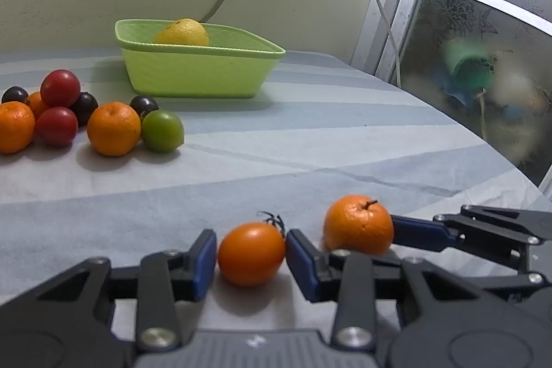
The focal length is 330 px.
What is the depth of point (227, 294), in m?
0.144
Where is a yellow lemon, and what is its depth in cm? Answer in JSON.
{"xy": [182, 32], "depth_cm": 32.6}
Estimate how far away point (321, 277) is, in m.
0.105
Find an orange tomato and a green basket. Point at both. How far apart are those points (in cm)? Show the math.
Orange tomato: pixel (250, 259), depth ≈ 13.7 cm
Green basket: pixel (199, 67), depth ≈ 29.2 cm
Gap in the image plane ≈ 13.6 cm
Depth gap = 29.2 − 13.7 = 15.5 cm
Distance = √(gap in the image plane² + depth gap²) = √(13.6² + 15.5²) = 20.6 cm
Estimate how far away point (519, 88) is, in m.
0.479
